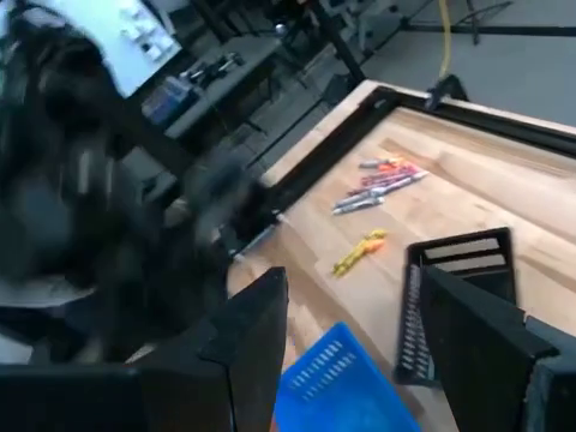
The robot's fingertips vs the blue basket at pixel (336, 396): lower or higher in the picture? higher
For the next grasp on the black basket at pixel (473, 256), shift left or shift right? right
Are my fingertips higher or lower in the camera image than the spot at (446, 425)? higher
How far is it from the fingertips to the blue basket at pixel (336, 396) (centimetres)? 37.1
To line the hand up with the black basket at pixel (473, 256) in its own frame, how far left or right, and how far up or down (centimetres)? 15.2 right and 13.2 down
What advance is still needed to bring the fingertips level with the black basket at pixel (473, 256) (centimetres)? 28.1
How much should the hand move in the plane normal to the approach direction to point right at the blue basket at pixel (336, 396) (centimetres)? 0.5 right and 28.5 down
